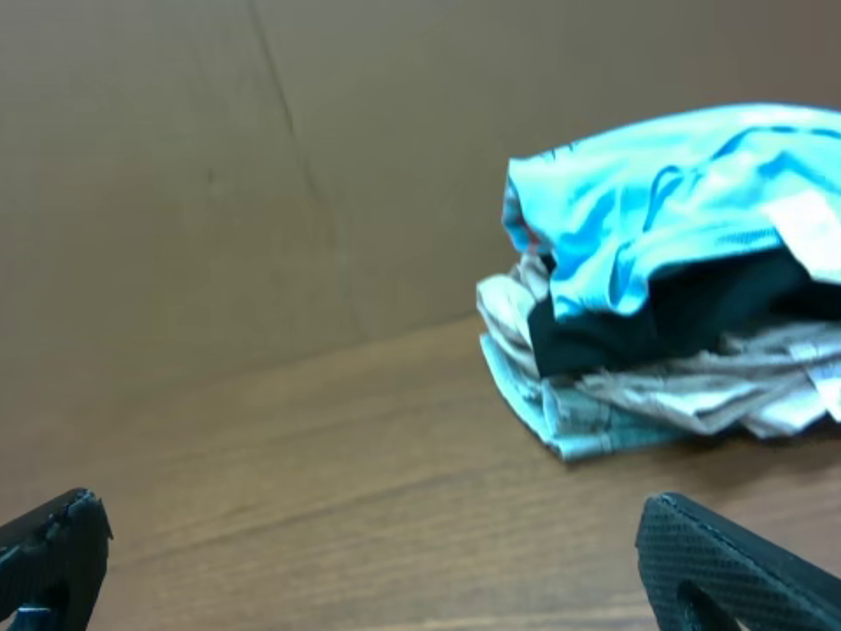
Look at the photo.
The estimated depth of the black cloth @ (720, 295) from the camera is 0.301 metres.
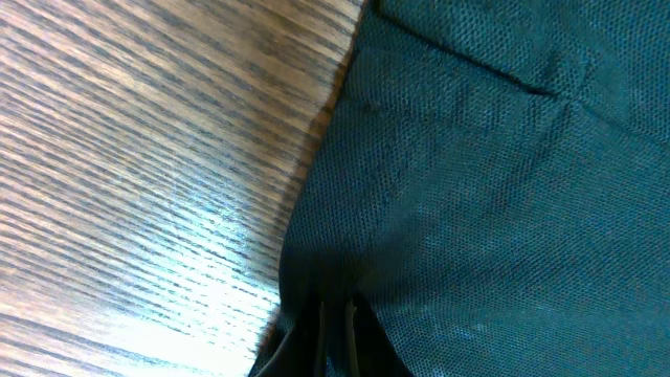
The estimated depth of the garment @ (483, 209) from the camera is 0.093 metres.
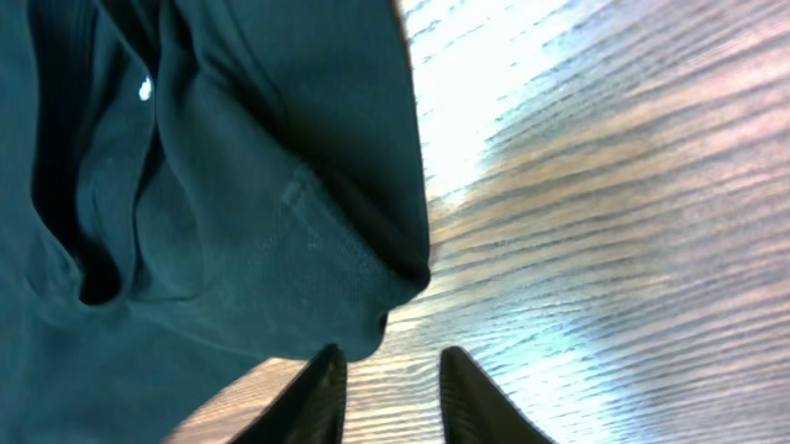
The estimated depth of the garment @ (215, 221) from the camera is 0.179 metres.
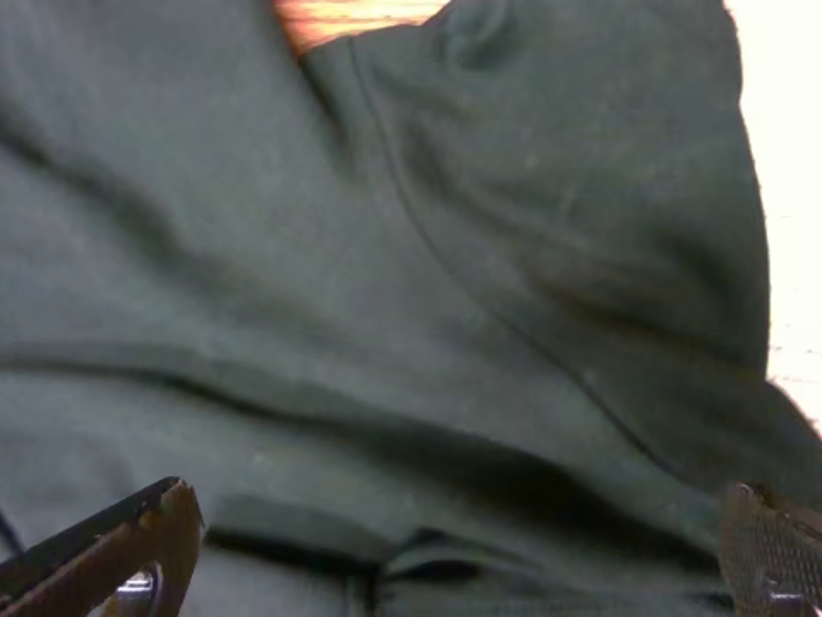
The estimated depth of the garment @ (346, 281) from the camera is 0.184 metres.
